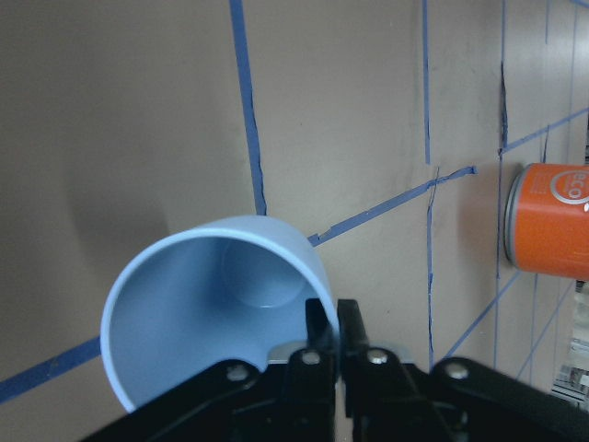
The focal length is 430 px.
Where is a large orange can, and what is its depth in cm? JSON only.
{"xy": [547, 209], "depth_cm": 63.1}
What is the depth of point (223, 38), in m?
0.247
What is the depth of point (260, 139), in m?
0.278
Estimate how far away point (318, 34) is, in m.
0.307
